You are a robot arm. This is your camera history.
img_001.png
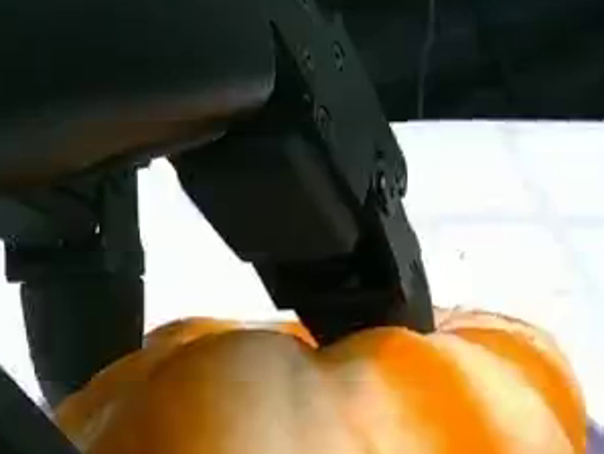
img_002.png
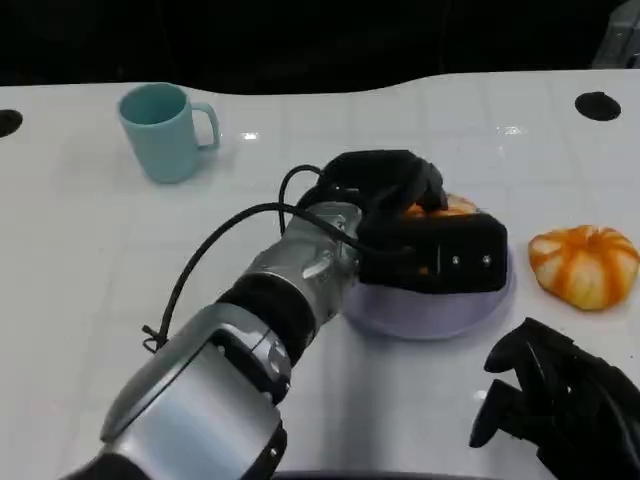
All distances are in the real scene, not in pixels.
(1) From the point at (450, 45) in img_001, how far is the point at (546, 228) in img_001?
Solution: My estimate is 28.4 cm.
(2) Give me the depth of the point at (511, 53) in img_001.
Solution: The camera is 64.1 cm from the point at (511, 53) in img_001.
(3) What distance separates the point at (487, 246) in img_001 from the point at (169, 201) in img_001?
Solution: roughly 15.6 cm
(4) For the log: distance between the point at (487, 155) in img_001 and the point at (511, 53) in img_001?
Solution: The distance is about 21.2 cm.
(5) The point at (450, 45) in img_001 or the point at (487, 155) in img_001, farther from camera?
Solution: The point at (450, 45) in img_001, it's more distant.
